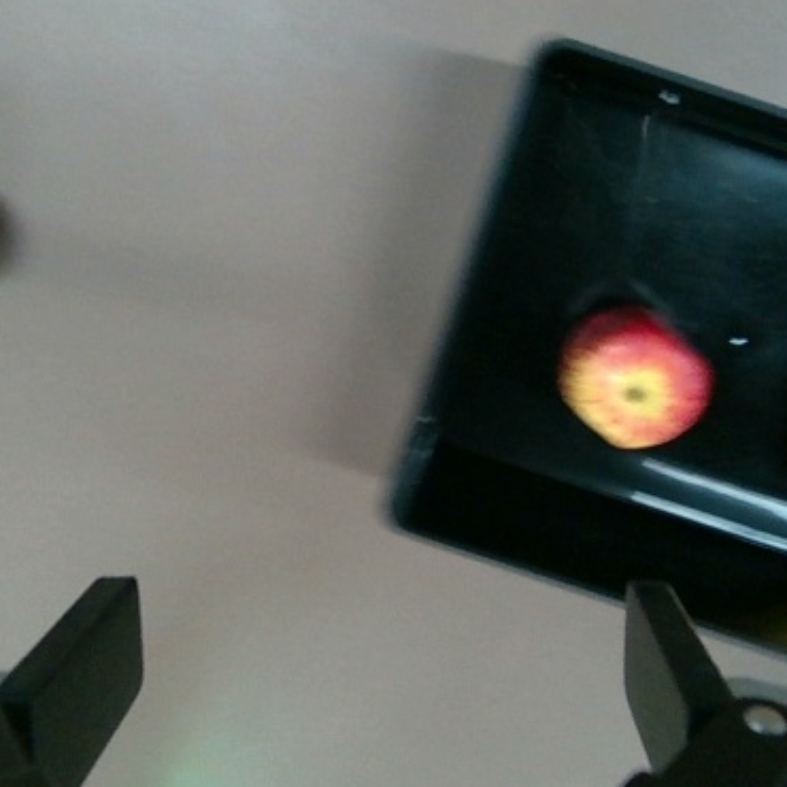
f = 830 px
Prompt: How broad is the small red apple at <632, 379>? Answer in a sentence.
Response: The estimated width of the small red apple at <632, 379> is 77 mm.

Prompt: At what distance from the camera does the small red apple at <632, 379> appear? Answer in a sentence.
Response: The camera is separated from the small red apple at <632, 379> by 408 mm.

